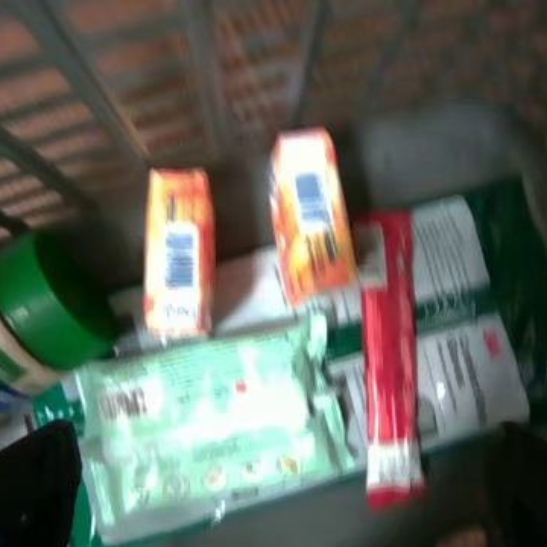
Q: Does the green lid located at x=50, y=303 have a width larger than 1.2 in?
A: yes
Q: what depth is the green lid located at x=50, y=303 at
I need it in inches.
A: 8.0
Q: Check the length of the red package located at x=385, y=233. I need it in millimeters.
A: 156
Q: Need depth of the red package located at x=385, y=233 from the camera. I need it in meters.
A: 0.270
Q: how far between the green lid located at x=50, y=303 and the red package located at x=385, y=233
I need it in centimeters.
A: 16.9
